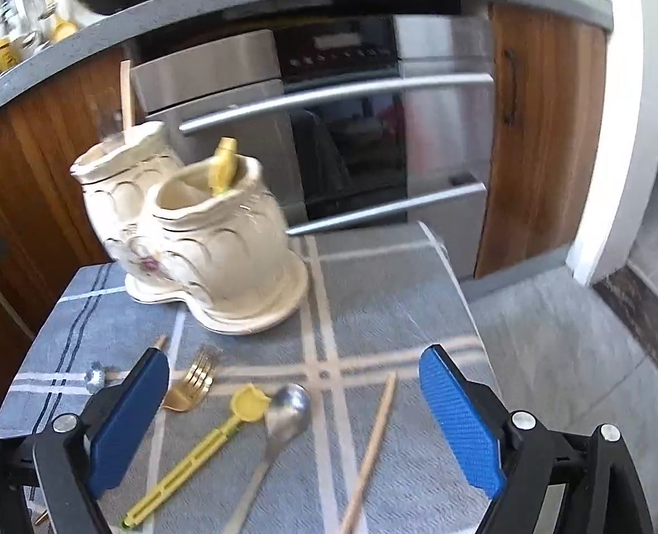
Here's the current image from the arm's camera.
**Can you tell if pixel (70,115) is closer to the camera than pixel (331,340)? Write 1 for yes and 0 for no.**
0

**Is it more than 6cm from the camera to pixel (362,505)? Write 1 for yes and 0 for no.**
1

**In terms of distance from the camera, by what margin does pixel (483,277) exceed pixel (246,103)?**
40.3cm.

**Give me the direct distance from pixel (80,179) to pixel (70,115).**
28.5cm.

